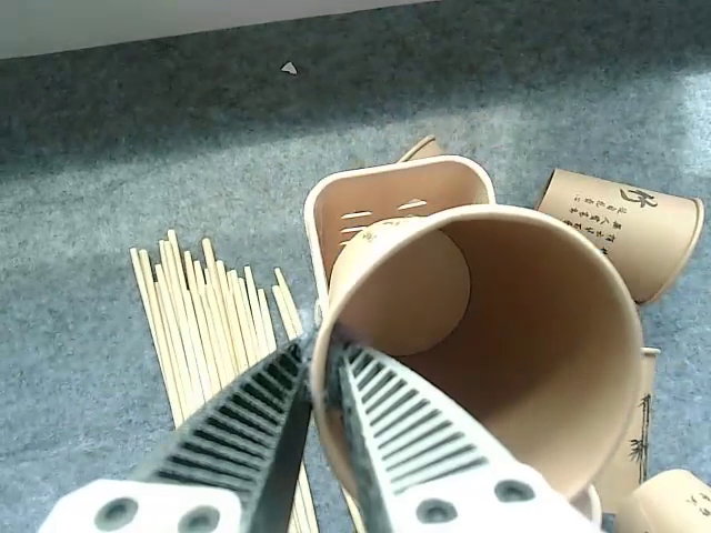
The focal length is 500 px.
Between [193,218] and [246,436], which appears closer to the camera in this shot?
[246,436]

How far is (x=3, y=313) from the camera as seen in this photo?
1.072ft

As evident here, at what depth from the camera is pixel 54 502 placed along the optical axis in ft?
0.97

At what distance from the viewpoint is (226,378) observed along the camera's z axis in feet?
1.03

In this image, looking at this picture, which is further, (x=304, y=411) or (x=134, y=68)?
(x=134, y=68)

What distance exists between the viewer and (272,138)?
0.37 m

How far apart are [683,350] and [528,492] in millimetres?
327

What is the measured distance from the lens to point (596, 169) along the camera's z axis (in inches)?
14.73

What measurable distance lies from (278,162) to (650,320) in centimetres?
28.2

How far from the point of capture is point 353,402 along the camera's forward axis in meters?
0.11

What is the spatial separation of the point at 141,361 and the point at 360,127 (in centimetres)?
22.3

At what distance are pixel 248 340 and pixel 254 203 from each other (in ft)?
0.32

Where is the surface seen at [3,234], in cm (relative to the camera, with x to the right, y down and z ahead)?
(-23.9, -2.1, 34.2)

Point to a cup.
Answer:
[501,332]

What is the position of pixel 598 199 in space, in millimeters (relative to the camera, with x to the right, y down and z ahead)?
(147, -41, 305)

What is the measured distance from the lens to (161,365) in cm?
31.8

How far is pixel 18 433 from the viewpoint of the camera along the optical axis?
0.31 m

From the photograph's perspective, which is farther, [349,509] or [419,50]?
[419,50]
